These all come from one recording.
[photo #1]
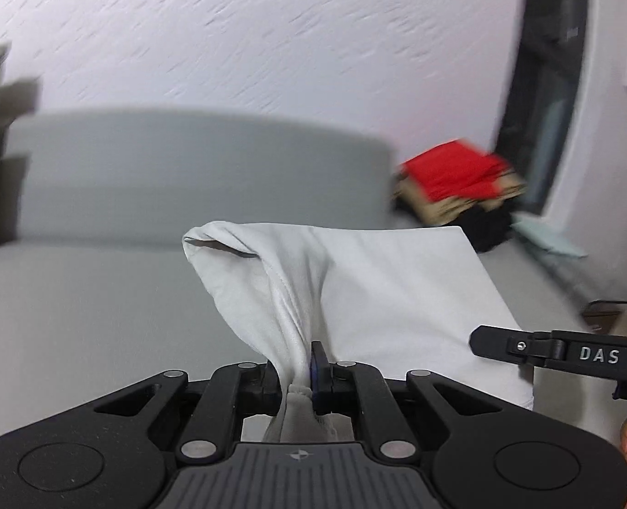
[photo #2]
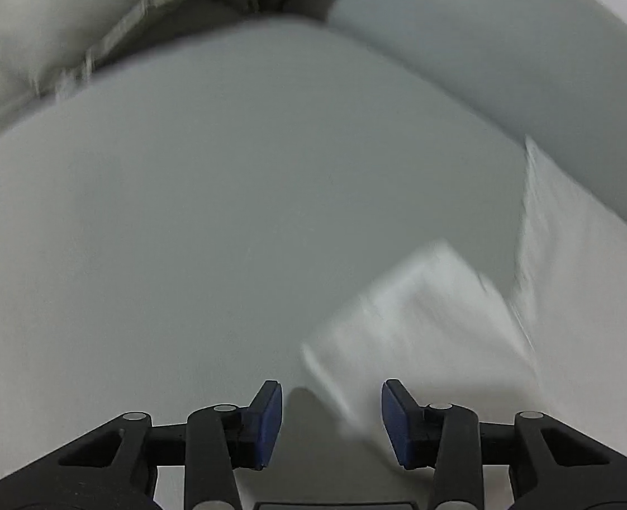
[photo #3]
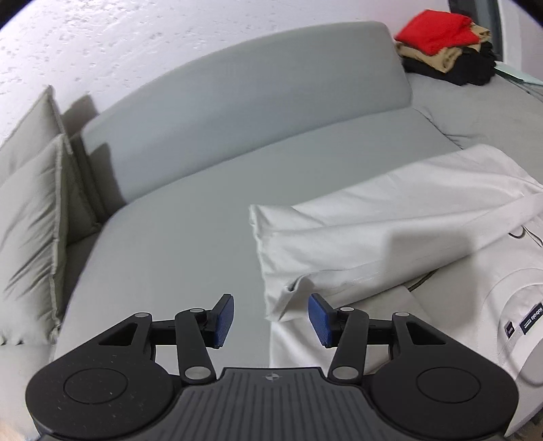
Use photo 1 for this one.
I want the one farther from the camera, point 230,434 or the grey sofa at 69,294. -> grey sofa at 69,294
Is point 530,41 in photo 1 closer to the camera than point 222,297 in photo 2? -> no
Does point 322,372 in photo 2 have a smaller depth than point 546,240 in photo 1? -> yes
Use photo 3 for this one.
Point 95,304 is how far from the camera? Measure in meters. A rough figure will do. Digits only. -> 0.29
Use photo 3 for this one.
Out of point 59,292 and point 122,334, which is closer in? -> point 122,334
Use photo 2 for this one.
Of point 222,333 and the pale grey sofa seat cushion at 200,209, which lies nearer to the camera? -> point 222,333
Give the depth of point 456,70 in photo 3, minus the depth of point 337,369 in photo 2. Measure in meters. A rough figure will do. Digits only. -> 0.17
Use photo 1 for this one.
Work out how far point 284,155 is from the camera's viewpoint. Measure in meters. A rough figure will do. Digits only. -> 0.63
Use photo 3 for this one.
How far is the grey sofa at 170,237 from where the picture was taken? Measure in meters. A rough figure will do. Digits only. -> 0.36
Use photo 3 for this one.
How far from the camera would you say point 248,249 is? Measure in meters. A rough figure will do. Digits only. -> 0.31
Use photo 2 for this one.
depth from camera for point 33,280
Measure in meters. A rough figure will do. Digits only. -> 0.19
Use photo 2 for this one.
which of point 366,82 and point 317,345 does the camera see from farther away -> point 366,82
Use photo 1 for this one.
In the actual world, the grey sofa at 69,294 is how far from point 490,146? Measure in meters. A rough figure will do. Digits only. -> 1.03
